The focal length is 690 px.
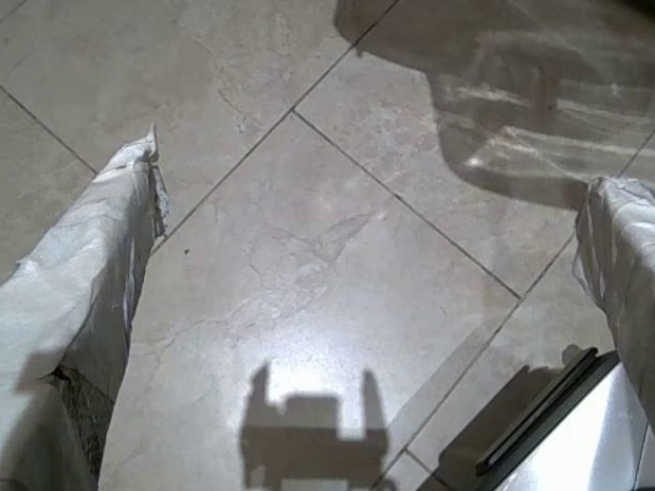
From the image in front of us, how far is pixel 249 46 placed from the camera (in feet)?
2.730

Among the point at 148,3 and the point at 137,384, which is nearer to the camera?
the point at 137,384

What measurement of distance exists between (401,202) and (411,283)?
0.306 feet

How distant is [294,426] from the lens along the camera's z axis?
733 mm

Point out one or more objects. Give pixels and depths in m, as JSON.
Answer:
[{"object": "tiled floor", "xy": [267, 276], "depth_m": 0.769}]

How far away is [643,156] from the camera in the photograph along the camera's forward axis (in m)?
0.819

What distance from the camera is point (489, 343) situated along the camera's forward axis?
2.499 feet

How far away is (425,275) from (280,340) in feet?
0.575

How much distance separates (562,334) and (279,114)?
0.405 m

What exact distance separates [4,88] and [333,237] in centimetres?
42.8

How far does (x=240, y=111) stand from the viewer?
81.2 centimetres

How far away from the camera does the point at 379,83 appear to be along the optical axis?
827 mm

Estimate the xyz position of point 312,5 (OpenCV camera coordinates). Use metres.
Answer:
(-0.020, -0.298, 0.848)

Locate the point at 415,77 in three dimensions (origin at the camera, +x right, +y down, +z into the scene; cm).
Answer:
(10.4, -20.3, 83.2)

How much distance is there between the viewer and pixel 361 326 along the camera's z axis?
76.1cm

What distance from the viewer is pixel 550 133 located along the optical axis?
0.821m
